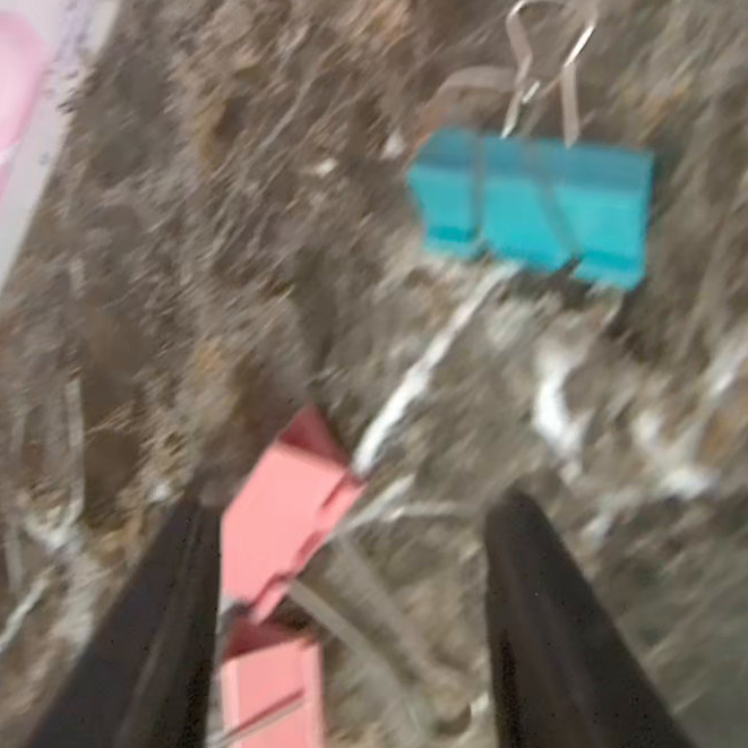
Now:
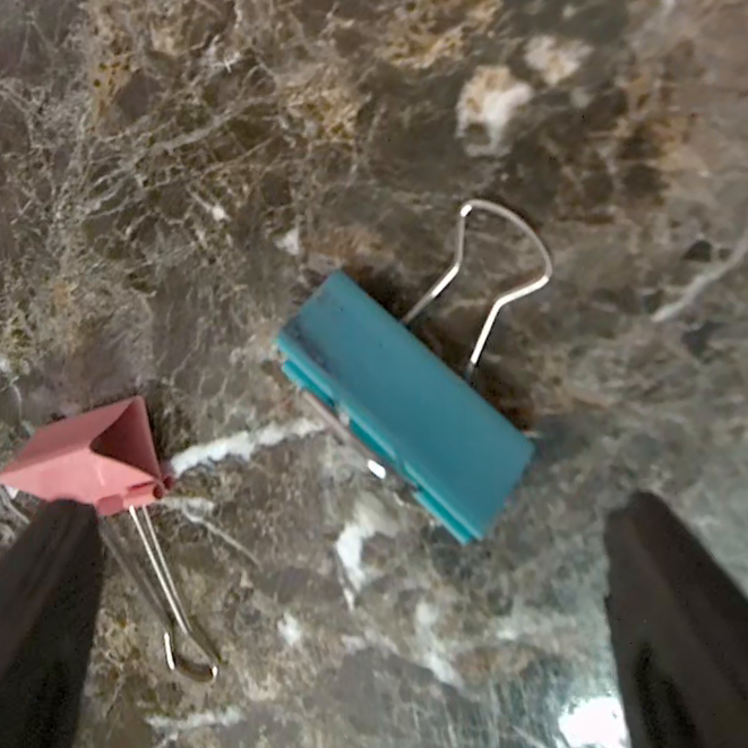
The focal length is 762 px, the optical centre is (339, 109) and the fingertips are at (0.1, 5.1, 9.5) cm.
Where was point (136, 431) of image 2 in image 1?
[314, 434]
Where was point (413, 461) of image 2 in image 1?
[566, 232]
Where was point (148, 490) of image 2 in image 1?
[342, 500]
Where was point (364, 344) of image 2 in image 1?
[483, 165]
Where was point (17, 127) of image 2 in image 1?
[132, 223]
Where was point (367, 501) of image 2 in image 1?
[546, 346]
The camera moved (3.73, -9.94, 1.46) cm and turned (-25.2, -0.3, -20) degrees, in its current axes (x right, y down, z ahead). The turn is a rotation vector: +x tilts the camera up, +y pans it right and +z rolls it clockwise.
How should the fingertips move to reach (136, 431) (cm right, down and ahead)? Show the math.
Same point in image 1: (314, 434)
Lens distortion: small
Corrected for the turn = (314, 434) rotated by (25.2, 0.3, 20) degrees = (274, 62)
Shift in y = 62 − 431 = -369 px
Pixels from centre = 62 − 109 = -47 px
Depth = (focal length × move down − pixels from centre × move ahead) ÷ shift = (762 × (-9.94) − (-47) × 1.46) ÷ (-369) = (-7574.28 − (-68.62)) ÷ (-369) = -7505.66 ÷ (-369) = 20.3 cm
Right of the camera ≈ -5.4 cm
Down from the camera ≈ 8.0 cm
From the fingertips = (right, down, depth) − fingertips = (-5.4, 8.0, 20.3) − (0.1, 5.1, 9.5) = (-5.5, 2.9, 10.8) cm
Would the fingertips close on that exact spot? no
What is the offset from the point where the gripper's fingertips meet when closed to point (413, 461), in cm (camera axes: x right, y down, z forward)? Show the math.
Same point in image 1: (566, 232)
Lens distortion: small
Corrected for the turn = (566, 232) rotated by (25.2, 0.3, 20) degrees = (574, -29)
Shift in y = -29 − 461 = -490 px
Pixels from centre = -29 − 109 = -138 px
Depth = (focal length × move down − pixels from centre × move ahead) ÷ shift = (762 × (-9.94) − (-138) × 1.46) ÷ (-490) = (-7574.28 − (-201.48)) ÷ (-490) = -7372.8 ÷ (-490) = 15.0 cm
Right of the camera ≈ 1.5 cm
Down from the camera ≈ 6.5 cm
From the fingertips = (right, down, depth) − fingertips = (1.5, 6.5, 15.0) − (0.1, 5.1, 9.5) = (1.4, 1.4, 5.5) cm
Would the fingertips close on that exact spot? no
